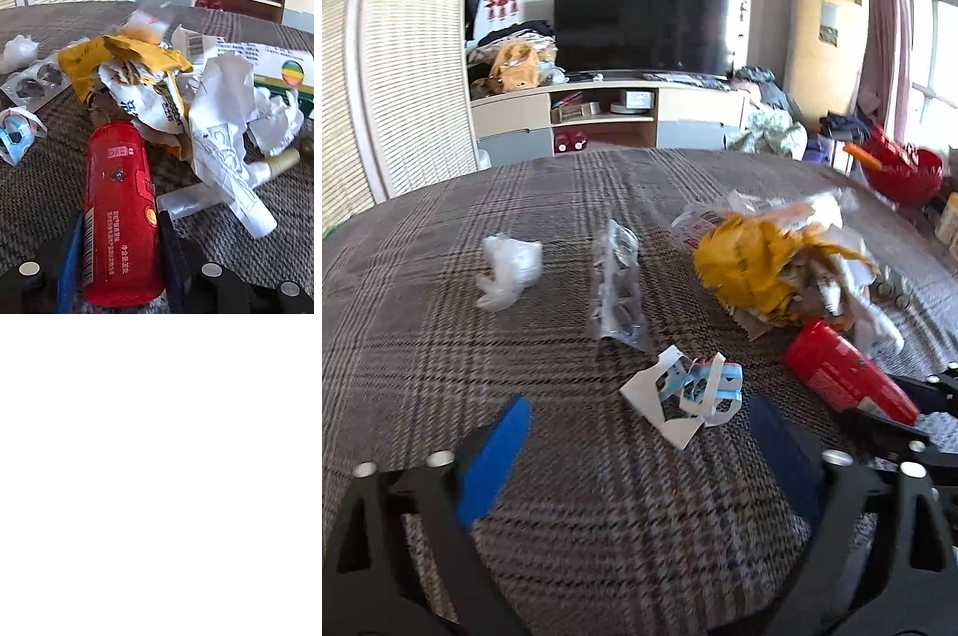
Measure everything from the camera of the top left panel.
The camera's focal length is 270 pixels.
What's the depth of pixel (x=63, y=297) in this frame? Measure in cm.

It's roughly 7 cm from the lens.

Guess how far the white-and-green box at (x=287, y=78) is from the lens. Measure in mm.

It's about 186 mm away.

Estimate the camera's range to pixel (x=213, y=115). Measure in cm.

It's about 14 cm away.

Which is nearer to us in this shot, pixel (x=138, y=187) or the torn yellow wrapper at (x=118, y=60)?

That would be pixel (x=138, y=187).

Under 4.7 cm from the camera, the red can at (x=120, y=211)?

no

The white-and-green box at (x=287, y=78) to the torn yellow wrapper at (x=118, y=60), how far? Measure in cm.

It comes to 13 cm.

